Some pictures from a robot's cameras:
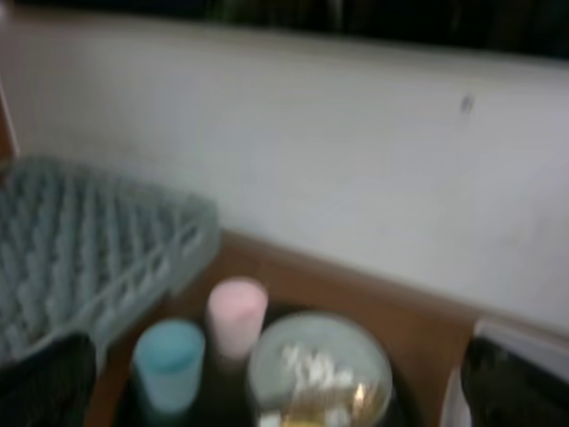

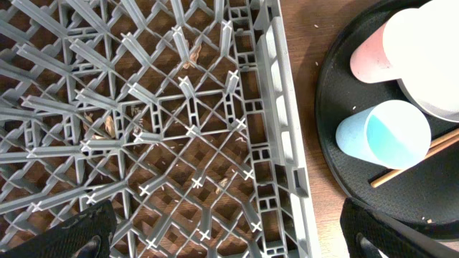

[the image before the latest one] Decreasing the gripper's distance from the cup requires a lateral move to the left.
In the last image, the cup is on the right.
